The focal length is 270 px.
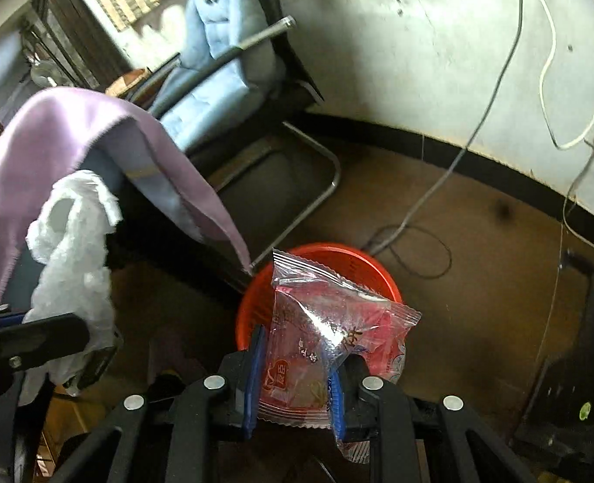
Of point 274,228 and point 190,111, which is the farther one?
point 274,228

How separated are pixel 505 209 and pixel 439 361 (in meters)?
0.558

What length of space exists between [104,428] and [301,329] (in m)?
0.080

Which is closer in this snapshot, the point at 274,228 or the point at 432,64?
the point at 432,64

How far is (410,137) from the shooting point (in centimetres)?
84.5

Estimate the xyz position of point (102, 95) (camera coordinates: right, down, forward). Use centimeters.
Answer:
(-13.3, -10.6, 12.8)

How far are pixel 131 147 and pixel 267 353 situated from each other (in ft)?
0.570

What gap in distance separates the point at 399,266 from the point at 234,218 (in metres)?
0.653

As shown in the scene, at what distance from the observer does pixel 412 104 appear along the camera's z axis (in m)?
0.724

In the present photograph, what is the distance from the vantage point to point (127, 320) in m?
0.938

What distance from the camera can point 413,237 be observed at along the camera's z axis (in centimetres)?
76.5

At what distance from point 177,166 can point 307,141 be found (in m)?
0.627

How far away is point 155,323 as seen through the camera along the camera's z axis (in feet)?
2.914

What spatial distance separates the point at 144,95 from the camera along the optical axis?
763mm

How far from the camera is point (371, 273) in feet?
1.072

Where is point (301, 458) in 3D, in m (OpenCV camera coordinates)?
(0.014, 0.580, 0.548)

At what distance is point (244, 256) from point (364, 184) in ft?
2.293

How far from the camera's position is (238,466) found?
57.2 centimetres

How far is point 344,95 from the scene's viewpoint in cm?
86.0

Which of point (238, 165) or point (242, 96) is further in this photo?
point (238, 165)

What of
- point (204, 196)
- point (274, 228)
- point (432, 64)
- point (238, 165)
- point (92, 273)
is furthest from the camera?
point (238, 165)

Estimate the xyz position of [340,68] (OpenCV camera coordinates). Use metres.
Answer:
(0.146, -0.588, 0.760)

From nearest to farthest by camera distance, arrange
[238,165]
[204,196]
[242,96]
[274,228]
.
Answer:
[204,196] < [242,96] < [274,228] < [238,165]
